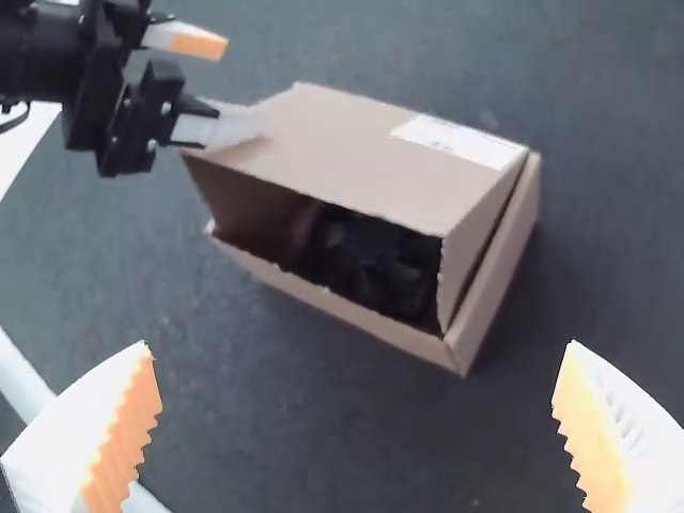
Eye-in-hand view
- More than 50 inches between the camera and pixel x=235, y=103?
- no
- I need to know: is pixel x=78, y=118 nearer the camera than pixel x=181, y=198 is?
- yes
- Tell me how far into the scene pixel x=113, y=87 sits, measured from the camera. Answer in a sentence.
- The range from the camera to pixel x=113, y=87 is 10.2 inches.
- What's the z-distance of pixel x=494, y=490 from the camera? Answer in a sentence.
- The z-distance from the camera to pixel x=494, y=490 is 13.6 inches.
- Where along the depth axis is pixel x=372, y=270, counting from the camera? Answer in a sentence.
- Looking through the camera, pixel x=372, y=270 is about 15.7 inches away.
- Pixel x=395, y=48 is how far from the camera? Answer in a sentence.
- The camera is separated from pixel x=395, y=48 by 19.6 inches.
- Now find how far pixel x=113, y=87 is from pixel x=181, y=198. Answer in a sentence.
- The actual distance between pixel x=181, y=198 and pixel x=113, y=87 is close to 9.6 inches.
